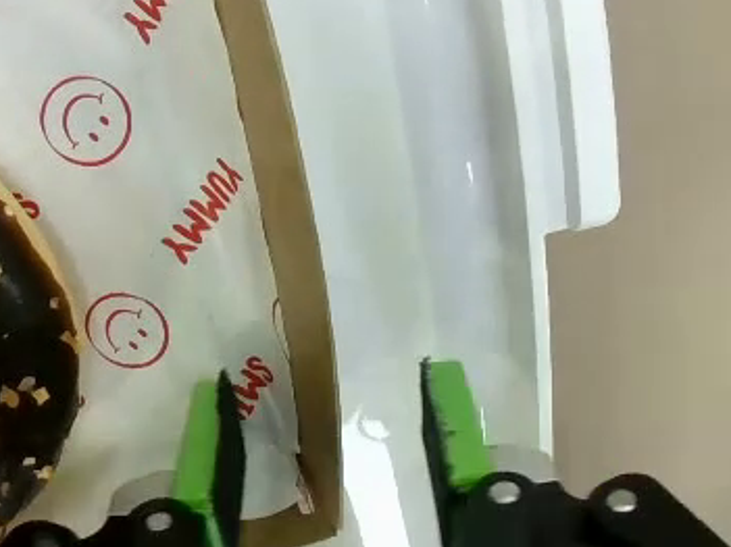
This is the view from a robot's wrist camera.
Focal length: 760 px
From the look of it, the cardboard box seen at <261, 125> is 127mm from the camera.
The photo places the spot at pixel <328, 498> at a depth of 152mm.
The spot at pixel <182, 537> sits 102mm from the camera.
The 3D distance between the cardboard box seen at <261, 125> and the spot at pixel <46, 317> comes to 50mm.
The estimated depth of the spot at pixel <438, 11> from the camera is 137mm.
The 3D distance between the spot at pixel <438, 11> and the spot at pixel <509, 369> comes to 79mm.
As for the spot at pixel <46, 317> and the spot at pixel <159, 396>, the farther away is the spot at pixel <159, 396>.
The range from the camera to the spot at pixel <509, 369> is 168mm.
